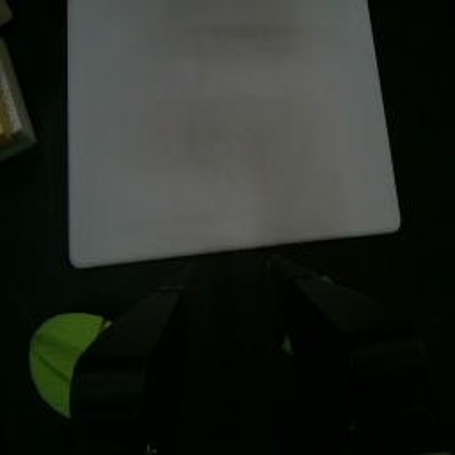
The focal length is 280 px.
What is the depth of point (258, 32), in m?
0.236
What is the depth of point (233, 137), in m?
0.225
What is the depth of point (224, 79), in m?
0.228
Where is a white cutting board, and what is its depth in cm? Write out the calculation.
Position in the image: (196, 127)
Endpoints: (70, 133), (386, 133)
Size in pixels = 386 - 70 = 316 px
Actual size ~ 26.7 cm
Depth = focal length * actual size / size in pixels = 280 * 26.7 / 316 = 23.7 cm
